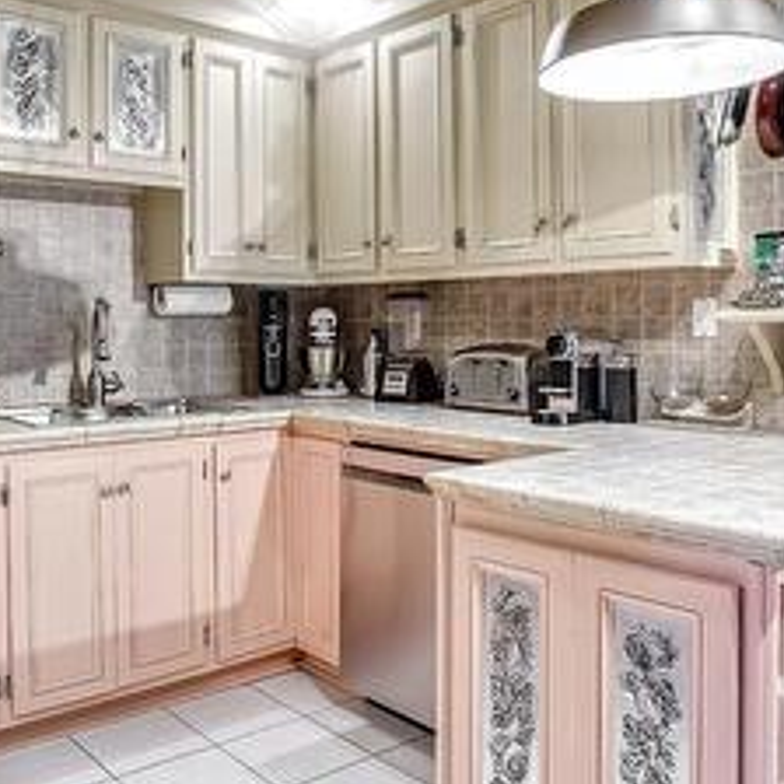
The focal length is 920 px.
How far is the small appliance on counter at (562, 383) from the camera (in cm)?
266.0
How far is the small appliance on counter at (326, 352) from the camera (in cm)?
353.9
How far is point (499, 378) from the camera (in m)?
2.914
